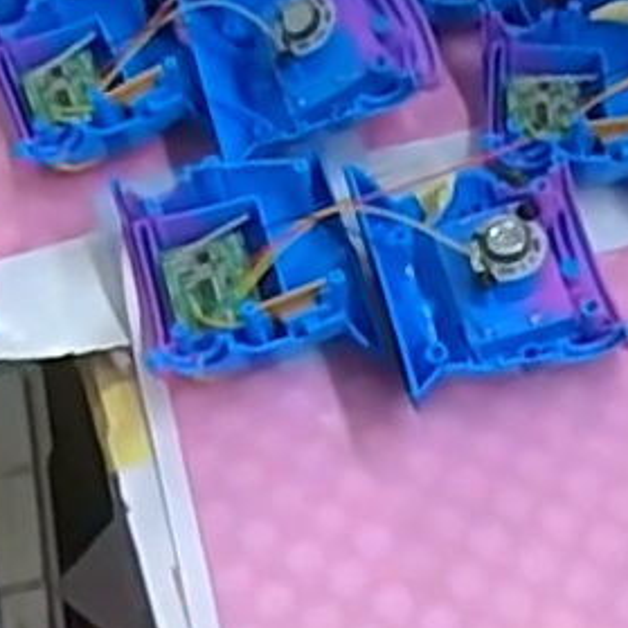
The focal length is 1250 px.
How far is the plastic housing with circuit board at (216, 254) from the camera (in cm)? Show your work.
Endpoints: (135, 293), (354, 248)
Real size ≈ 8.0 cm
Size in pixels = √((354 - 135)² + (293 - 248)²) = 224 px
Distance = focal length × real size / size in pixels = 1250 × 8.0 / 224 = 44.6 cm
